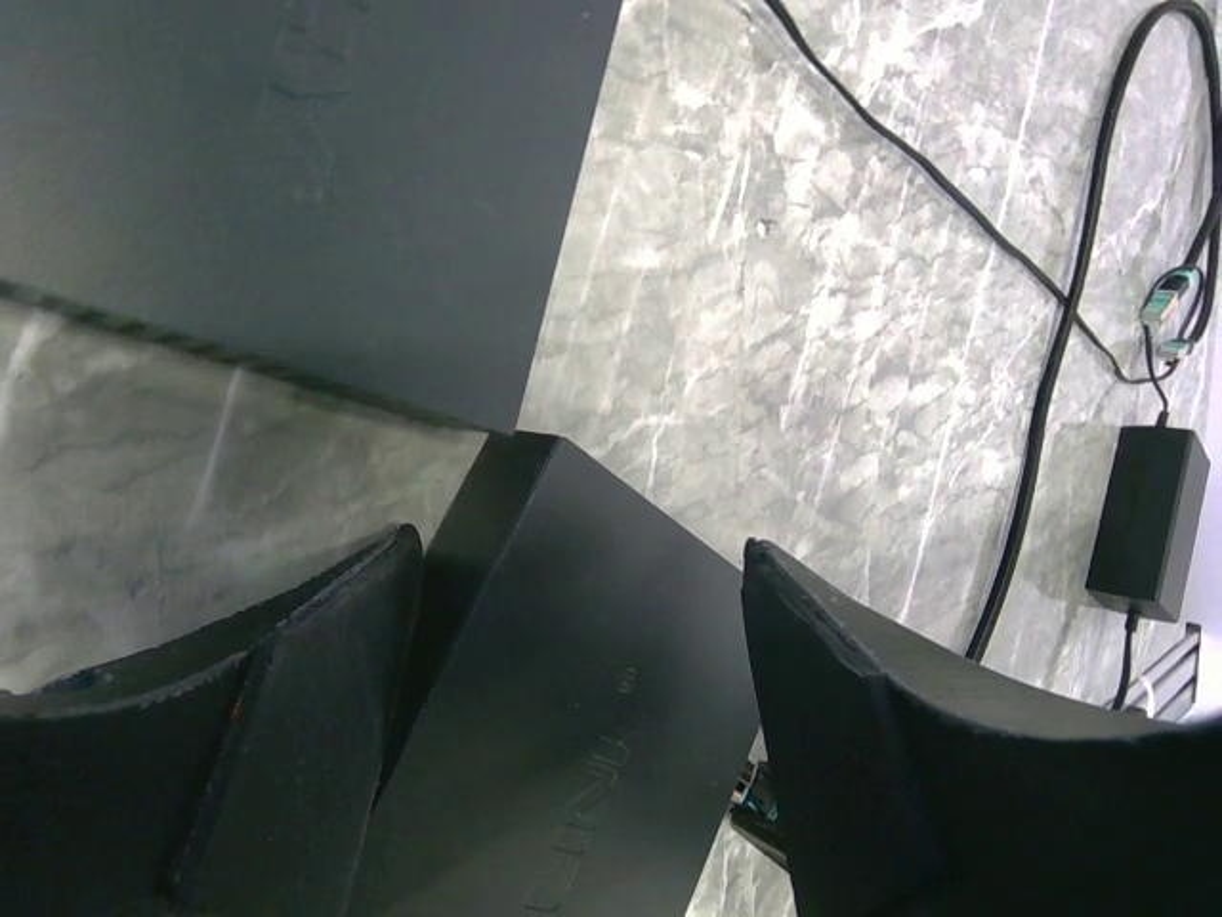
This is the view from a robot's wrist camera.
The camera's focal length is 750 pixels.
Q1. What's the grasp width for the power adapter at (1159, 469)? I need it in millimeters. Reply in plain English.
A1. The true width of the power adapter at (1159, 469) is 54 millimeters.

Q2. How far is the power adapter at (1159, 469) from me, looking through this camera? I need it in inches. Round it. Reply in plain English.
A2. The z-distance from the camera to the power adapter at (1159, 469) is 17 inches.

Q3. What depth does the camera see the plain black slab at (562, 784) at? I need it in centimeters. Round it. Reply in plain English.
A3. The depth of the plain black slab at (562, 784) is 15 centimeters.

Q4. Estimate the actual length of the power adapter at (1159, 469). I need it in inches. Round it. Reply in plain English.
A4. The physical length of the power adapter at (1159, 469) comes to roughly 4 inches.

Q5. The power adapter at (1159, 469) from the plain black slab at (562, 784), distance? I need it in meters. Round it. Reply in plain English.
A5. Between the power adapter at (1159, 469) and the plain black slab at (562, 784), the distance is 0.44 meters.

